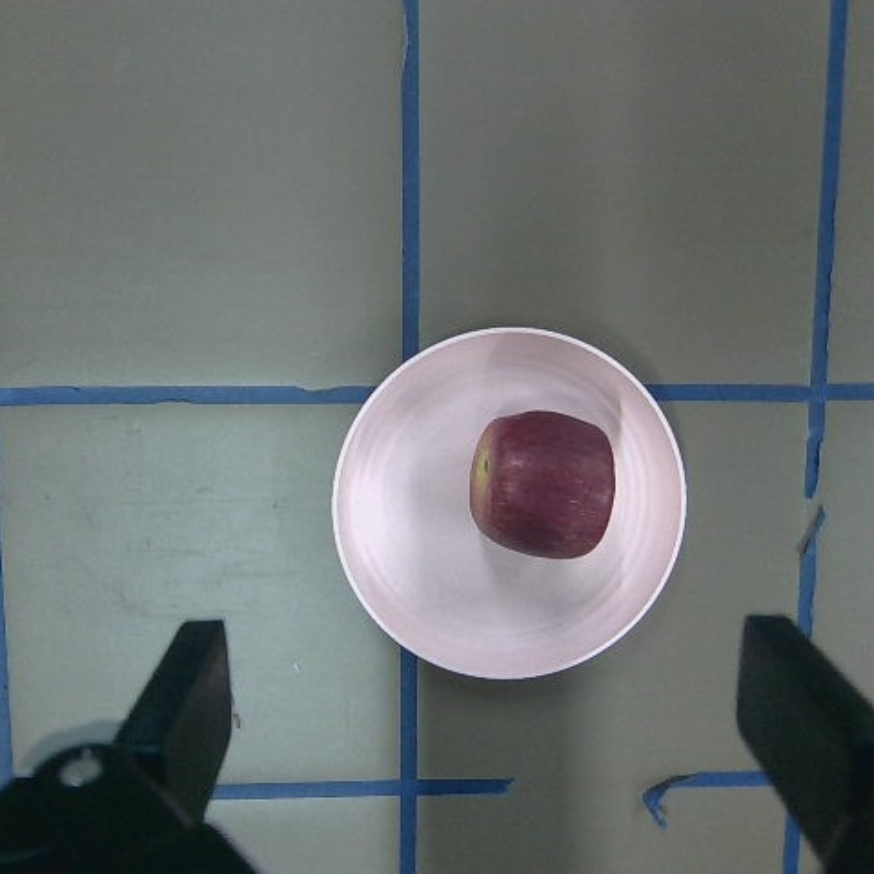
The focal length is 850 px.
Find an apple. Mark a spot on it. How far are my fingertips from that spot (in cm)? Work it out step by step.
Where the fingertips would meet: at (482, 640), depth ≈ 15.9 cm
Apple: at (547, 481), depth ≈ 41.2 cm
Forward = object depth - fingertip depth = 41.2 - 15.9 = 25.3 cm
Right of the fingertips ≈ 5.0 cm
Down from the fingertips ≈ -1.6 cm
Straight-line distance = √(forward² + right² + down²) = √(25.3² + 5.0² + (-1.6)²) = 25.8 cm
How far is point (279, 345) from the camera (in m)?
0.483
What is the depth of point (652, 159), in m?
0.481
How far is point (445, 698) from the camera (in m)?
0.511
